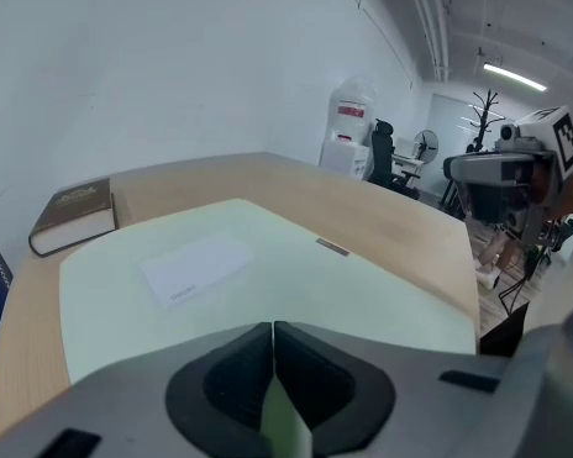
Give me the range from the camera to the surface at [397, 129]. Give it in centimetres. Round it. 259 cm.
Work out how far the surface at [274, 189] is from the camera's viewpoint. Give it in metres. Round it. 0.49 m.
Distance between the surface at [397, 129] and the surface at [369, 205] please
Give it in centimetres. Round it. 305 cm.
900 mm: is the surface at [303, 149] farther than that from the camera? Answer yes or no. Yes.
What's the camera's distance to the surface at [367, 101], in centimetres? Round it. 115 cm.
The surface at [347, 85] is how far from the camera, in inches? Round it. 45 in.
